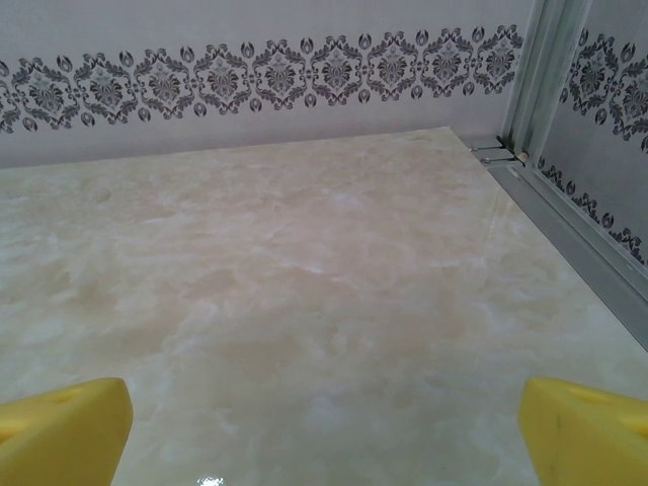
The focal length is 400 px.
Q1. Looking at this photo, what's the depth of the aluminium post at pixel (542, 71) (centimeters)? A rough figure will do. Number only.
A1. 40

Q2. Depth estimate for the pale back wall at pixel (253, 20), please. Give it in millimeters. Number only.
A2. 360

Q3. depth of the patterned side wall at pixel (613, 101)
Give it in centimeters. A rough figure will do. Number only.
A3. 35

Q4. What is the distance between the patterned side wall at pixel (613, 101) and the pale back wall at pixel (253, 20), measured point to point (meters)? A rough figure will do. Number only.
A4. 0.33

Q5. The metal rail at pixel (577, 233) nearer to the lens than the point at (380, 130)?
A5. yep

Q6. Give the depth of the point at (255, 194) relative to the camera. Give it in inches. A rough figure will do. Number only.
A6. 14

